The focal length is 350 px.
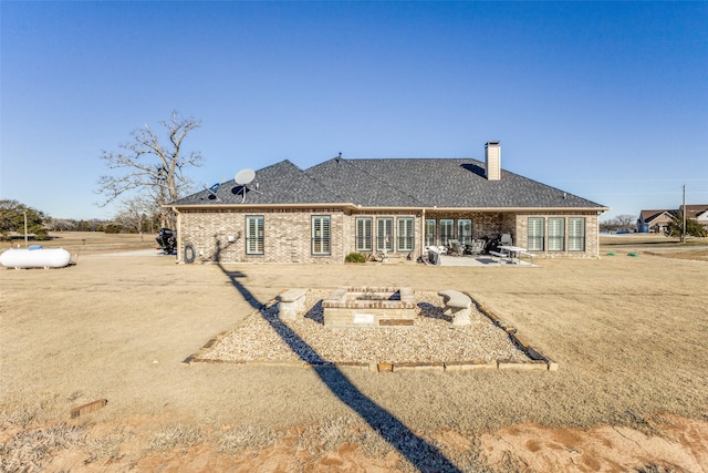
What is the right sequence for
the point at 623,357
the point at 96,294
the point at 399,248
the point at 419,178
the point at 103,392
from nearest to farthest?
the point at 103,392, the point at 623,357, the point at 96,294, the point at 399,248, the point at 419,178

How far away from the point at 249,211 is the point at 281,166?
3.88 m

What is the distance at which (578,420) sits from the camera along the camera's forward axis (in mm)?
3266

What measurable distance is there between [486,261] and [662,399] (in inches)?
535

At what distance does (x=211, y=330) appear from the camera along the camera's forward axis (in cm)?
613

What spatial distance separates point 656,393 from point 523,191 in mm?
18081

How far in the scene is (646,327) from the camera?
623 centimetres

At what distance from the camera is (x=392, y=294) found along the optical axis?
7.73 metres

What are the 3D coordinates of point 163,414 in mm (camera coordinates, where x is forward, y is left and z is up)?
(3408, 1870, -1745)

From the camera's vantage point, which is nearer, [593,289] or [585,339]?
[585,339]

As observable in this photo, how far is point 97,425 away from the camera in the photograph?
128 inches

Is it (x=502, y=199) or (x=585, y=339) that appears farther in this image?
(x=502, y=199)

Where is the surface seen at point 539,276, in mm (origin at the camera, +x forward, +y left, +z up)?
(12594, -6708, -1442)

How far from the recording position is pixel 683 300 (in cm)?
841

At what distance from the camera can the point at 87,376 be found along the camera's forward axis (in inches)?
169

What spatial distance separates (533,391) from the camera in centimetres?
384

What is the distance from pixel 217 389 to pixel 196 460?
3.92 ft

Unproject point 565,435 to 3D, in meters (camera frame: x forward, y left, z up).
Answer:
(3.03, -1.84, -1.73)

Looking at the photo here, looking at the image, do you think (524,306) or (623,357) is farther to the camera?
(524,306)

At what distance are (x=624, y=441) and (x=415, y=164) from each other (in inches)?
859

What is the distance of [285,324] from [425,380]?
3.24m

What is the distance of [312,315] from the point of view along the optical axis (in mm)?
7258

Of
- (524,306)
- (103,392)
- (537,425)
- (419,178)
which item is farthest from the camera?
(419,178)
